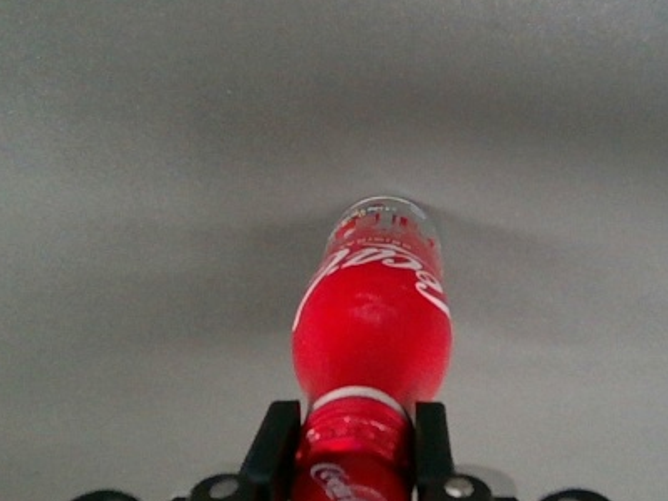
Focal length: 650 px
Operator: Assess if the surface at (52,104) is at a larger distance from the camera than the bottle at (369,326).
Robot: yes
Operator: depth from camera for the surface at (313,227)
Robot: Roughly 308 millimeters.
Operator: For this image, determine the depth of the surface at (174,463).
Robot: Roughly 348 millimeters from the viewpoint.
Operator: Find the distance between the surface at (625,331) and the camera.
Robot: About 311 millimeters from the camera.
